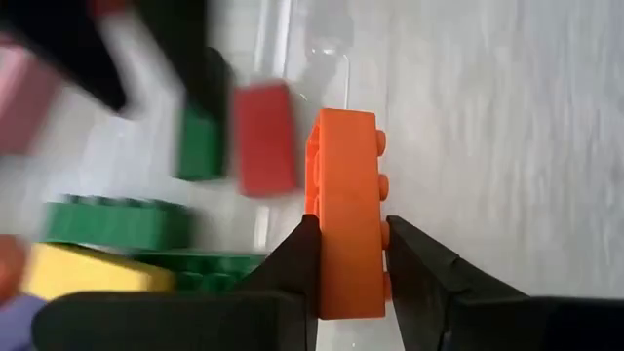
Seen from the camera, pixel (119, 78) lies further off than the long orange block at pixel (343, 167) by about 4.6 centimetres.
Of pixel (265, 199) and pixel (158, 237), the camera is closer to pixel (158, 237).
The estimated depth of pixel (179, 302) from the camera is 3.5 centimetres.
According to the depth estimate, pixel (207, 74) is 11.7 centimetres from the camera.
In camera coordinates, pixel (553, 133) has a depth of 15.7 centimetres.
